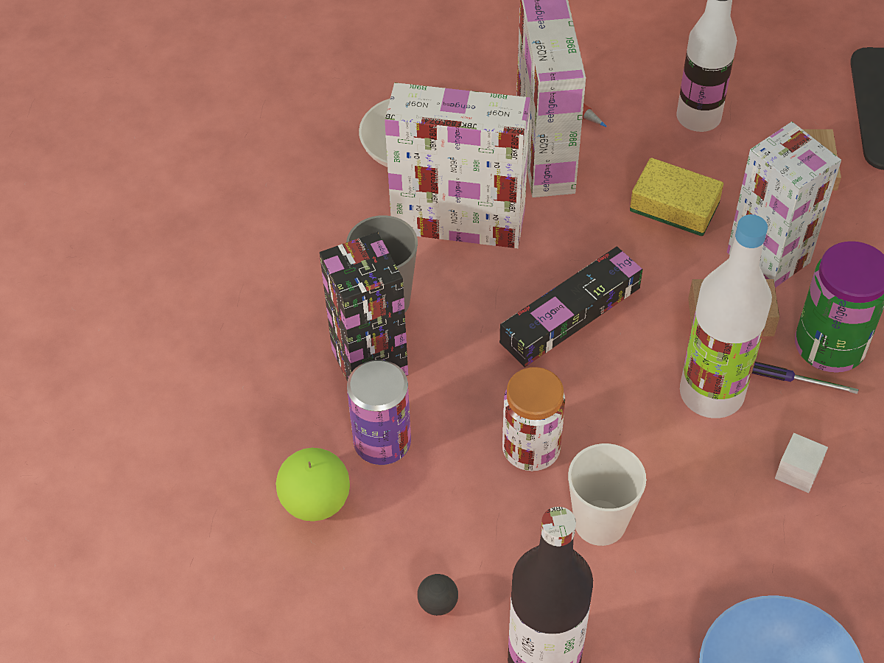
Q1. Is the separation between point 524,195 and the camera under 4.4 m? True or false?
A1. True.

Q2. Determine the distance from the jar near 532,418 to the box near 458,163. Tell me briefly.
A2. Looks like 0.3 m.

Q3. How far away does the bottle near 728,326 sit from the point where this was shot? Tell me briefly.
A3. The bottle near 728,326 sits about 1.6 m away.

Q4. Compute the norm of the vector from point 822,218 to point 844,568. Tell me briefly.
A4. The distance is about 0.4 m.

Q5. Estimate the camera's range to the box near 458,163. Tell me briefly.
A5. I'd estimate 1.8 m.

Q6. Depth estimate for the jar near 532,418, please. Tell me briefly.
A6. 1.6 m, roughly.

Q7. How far is point 122,297 to the bottle near 728,326? Tell me briefly.
A7. roughly 0.7 m

